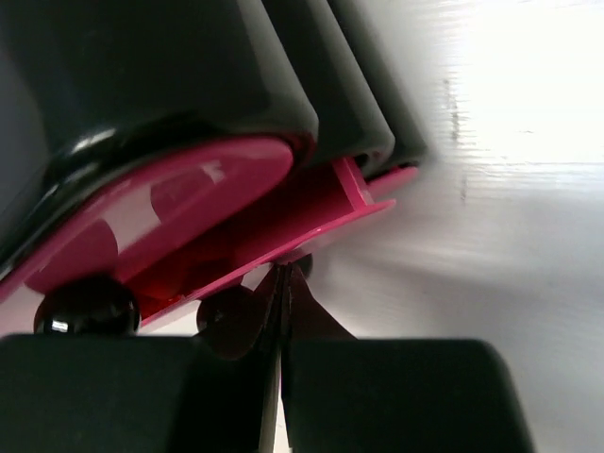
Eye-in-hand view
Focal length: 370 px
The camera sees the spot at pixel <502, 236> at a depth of 0.19 m.
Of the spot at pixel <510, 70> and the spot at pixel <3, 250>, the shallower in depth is the spot at pixel <3, 250>.
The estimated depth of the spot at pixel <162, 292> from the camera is 0.17 m.
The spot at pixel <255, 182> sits 0.09 m from the camera.
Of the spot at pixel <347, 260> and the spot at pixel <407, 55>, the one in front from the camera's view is the spot at pixel <407, 55>.
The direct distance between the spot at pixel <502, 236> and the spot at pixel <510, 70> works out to 0.08 m.
